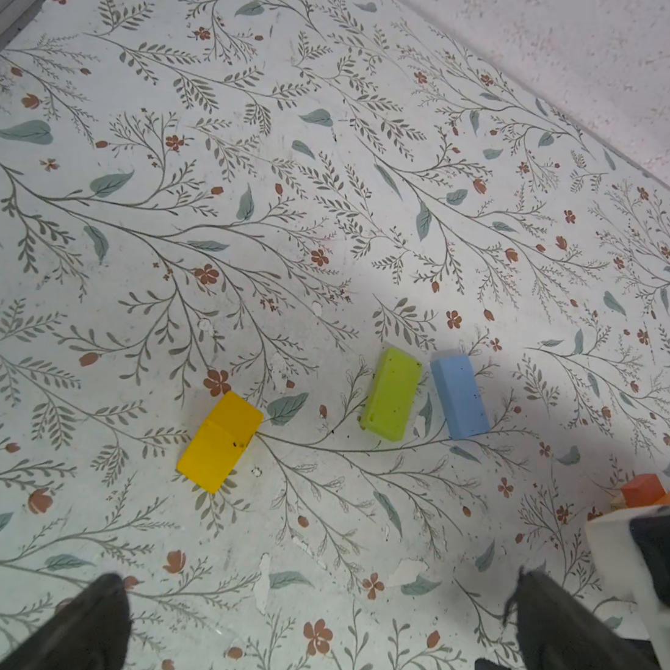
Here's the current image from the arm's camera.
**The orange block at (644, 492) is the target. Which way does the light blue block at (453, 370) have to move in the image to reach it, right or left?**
right

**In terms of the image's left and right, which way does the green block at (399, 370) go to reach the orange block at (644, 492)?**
right

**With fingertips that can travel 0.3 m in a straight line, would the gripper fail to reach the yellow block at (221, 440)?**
nope

